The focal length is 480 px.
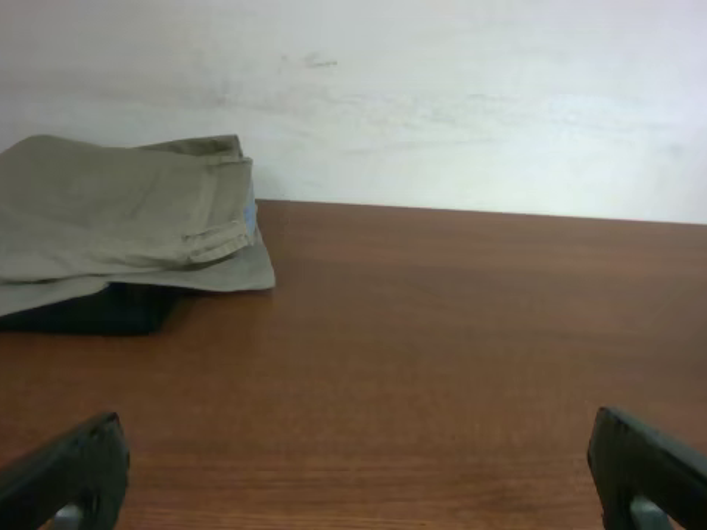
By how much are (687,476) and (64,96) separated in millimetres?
673

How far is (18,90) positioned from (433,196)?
20.23 inches

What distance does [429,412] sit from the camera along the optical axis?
32.5 cm

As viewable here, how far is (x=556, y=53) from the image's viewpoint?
0.533 m

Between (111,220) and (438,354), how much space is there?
306 millimetres

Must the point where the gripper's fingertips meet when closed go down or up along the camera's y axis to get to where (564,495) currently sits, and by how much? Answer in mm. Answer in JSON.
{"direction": "down", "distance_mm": 100}

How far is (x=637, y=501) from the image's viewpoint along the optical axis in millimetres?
81

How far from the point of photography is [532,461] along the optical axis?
29.2 cm

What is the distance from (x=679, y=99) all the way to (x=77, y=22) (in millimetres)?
695

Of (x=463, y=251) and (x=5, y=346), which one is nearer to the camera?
(x=5, y=346)

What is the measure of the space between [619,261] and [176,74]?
54.9cm

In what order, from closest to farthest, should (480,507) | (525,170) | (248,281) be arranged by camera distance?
(480,507) < (248,281) < (525,170)

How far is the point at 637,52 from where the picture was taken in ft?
1.742

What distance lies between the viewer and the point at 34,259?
36.6cm

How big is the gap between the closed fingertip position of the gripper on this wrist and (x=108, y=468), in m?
0.047

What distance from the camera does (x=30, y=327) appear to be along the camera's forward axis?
0.368 meters

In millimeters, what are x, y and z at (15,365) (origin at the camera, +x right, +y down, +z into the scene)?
(-241, 72, 342)

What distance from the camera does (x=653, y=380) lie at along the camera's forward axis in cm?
36.2

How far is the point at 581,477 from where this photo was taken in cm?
28.4

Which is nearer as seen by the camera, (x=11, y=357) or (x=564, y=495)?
(x=564, y=495)

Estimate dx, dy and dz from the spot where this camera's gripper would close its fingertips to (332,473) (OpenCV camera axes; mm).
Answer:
(-13, 88, 185)

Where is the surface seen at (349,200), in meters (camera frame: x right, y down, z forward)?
(-0.004, -0.084, 0.627)

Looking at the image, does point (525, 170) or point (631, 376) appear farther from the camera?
point (525, 170)

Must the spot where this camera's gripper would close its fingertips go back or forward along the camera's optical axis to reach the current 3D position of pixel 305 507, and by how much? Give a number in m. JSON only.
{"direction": "forward", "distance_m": 0.165}

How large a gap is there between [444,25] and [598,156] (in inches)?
9.99

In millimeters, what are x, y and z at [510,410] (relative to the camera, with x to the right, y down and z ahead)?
(109, 101, 330)

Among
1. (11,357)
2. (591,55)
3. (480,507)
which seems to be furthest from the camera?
(591,55)
